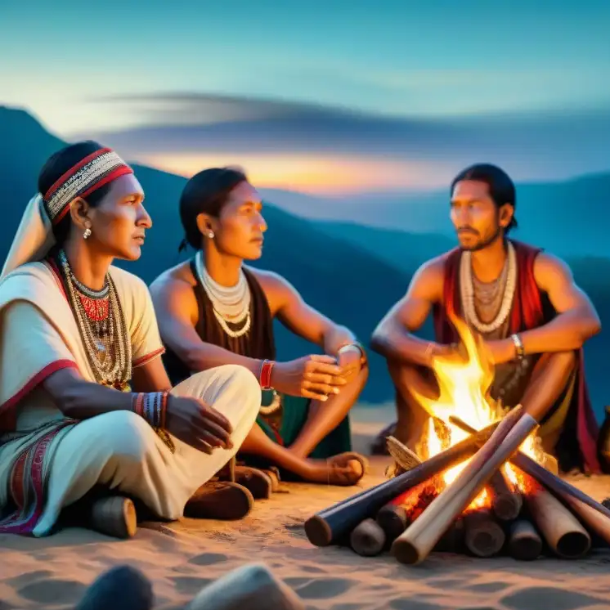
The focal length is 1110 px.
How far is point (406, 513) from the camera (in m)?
4.44
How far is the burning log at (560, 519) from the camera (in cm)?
427.7
